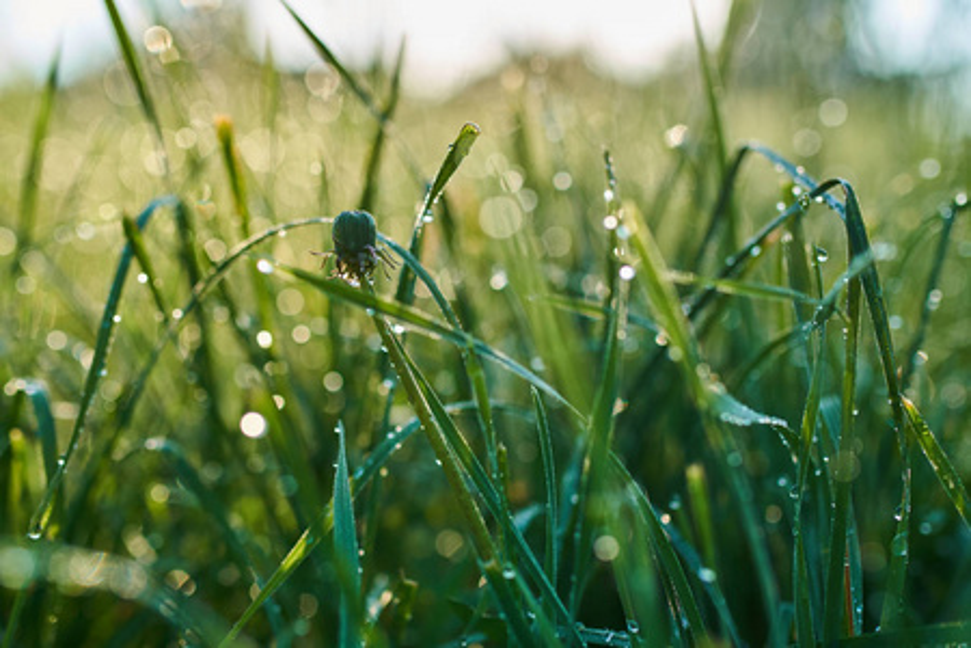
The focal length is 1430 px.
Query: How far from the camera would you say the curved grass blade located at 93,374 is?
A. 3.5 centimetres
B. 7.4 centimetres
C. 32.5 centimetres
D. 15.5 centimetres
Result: C. 32.5 centimetres
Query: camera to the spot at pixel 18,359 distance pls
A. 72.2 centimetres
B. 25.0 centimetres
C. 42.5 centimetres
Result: C. 42.5 centimetres
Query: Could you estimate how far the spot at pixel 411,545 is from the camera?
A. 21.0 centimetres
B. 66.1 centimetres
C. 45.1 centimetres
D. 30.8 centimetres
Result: C. 45.1 centimetres
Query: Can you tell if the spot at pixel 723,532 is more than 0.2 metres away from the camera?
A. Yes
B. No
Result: A. Yes
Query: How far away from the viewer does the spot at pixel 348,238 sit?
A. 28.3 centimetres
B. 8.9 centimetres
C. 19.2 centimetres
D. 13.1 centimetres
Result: A. 28.3 centimetres
